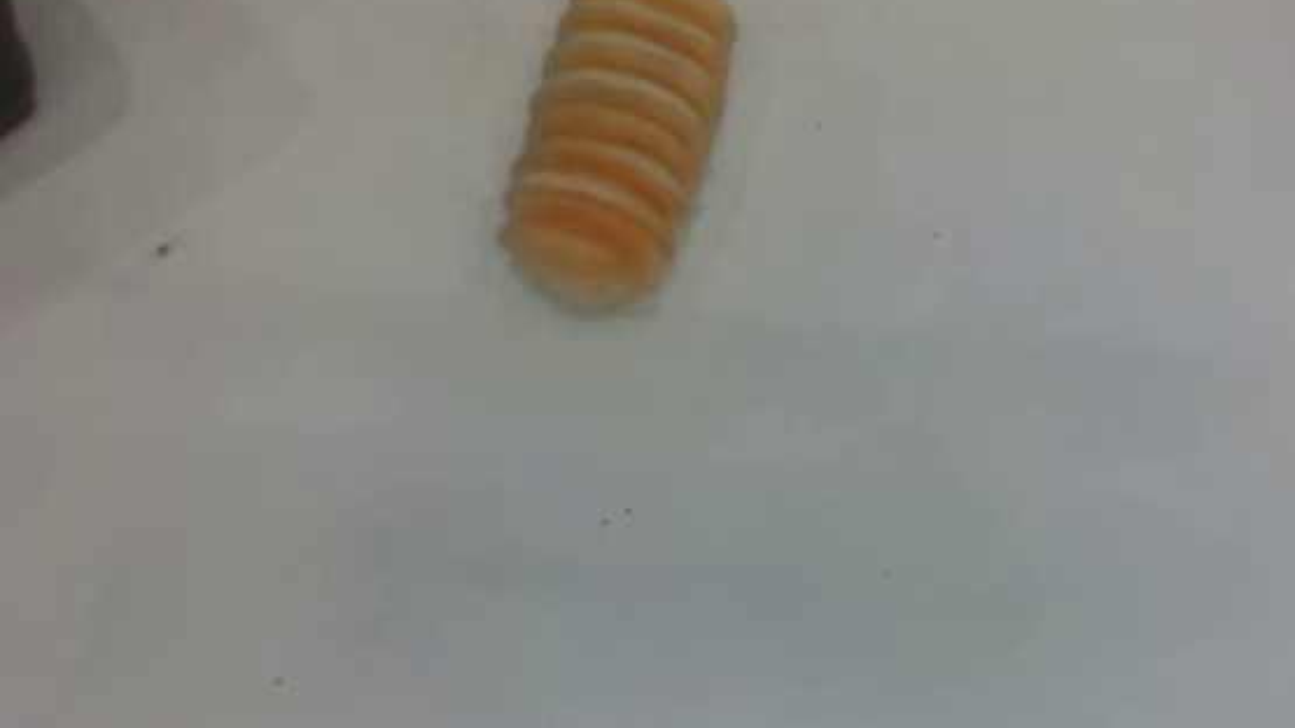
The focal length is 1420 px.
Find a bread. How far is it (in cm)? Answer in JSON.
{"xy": [617, 134], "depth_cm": 48.3}
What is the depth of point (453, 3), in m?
0.563
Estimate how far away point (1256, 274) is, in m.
0.514
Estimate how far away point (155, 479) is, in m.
0.472
